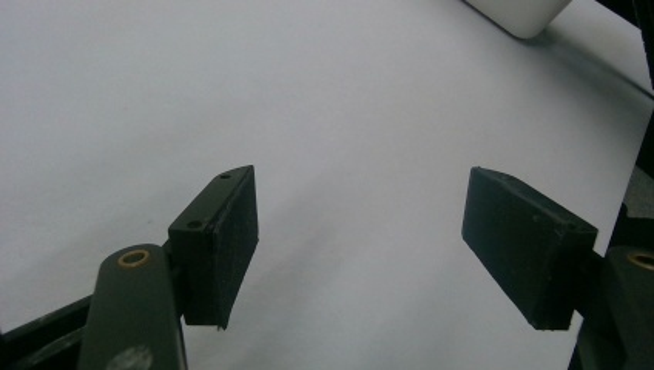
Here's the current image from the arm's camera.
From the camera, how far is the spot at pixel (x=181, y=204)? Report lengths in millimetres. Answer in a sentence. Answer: The depth of the spot at pixel (x=181, y=204) is 156mm.
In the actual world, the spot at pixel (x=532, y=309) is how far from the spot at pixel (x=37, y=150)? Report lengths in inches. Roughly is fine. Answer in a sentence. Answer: The direct distance between the spot at pixel (x=532, y=309) and the spot at pixel (x=37, y=150) works out to 8in.
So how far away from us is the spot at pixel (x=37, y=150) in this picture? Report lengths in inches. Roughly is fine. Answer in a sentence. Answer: The estimated depth of the spot at pixel (x=37, y=150) from the camera is 6in.
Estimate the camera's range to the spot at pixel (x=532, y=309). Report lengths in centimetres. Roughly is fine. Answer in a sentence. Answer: The spot at pixel (x=532, y=309) sits 8cm from the camera.
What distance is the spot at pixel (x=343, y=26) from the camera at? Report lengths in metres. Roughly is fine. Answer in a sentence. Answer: In this image, the depth of the spot at pixel (x=343, y=26) is roughly 0.26m.
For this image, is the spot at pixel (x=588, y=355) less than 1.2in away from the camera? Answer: no
